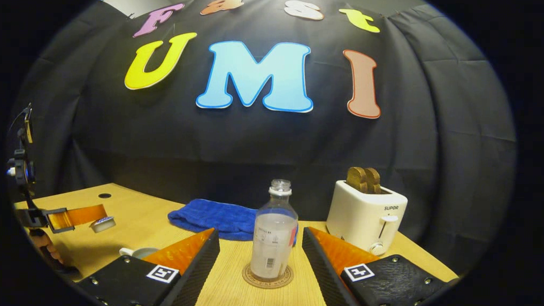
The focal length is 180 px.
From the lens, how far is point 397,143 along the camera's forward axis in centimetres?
47.7

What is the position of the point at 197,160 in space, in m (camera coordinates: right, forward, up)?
(-0.223, 0.472, -0.025)

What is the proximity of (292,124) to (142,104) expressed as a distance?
544 millimetres

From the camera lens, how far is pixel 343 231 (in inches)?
11.58

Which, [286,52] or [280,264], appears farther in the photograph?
[286,52]

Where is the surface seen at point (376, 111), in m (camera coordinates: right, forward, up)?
(0.359, 0.484, 0.164)

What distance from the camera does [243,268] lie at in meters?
0.228

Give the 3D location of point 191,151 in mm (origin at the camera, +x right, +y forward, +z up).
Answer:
(-240, 471, 6)

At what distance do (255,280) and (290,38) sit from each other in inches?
30.29

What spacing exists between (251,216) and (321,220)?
228mm

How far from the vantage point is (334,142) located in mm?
478

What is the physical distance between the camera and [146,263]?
55 mm

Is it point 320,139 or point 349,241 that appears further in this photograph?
point 320,139

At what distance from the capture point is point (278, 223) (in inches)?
7.29

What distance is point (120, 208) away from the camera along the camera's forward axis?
0.334 meters

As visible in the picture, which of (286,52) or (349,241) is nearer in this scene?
(349,241)

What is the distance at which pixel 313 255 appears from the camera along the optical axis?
10.5cm

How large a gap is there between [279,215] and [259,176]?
290 mm

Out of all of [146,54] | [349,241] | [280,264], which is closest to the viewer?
[280,264]

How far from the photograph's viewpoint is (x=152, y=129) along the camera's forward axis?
1.537 feet

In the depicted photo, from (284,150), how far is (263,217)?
0.302 metres

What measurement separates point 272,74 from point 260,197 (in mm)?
423

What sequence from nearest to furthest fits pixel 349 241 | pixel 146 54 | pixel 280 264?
pixel 280 264
pixel 349 241
pixel 146 54
